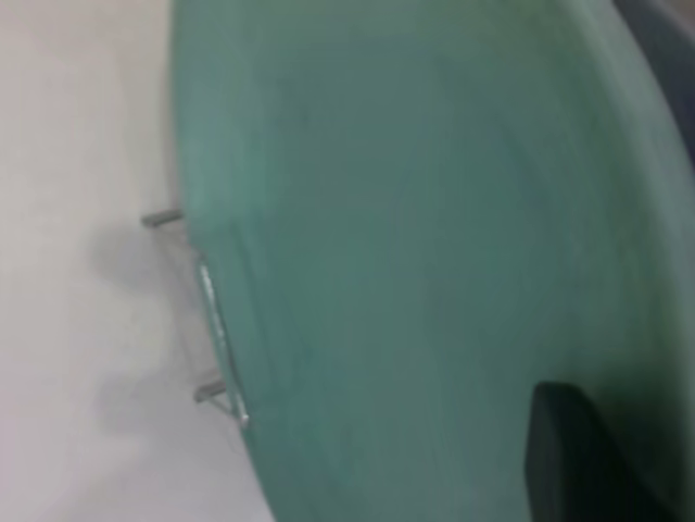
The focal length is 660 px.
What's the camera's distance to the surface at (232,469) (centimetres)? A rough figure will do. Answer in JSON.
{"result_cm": 33}
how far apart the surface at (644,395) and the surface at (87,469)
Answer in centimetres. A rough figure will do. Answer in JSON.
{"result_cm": 27}
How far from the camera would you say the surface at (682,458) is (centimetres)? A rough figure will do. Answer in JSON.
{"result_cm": 11}
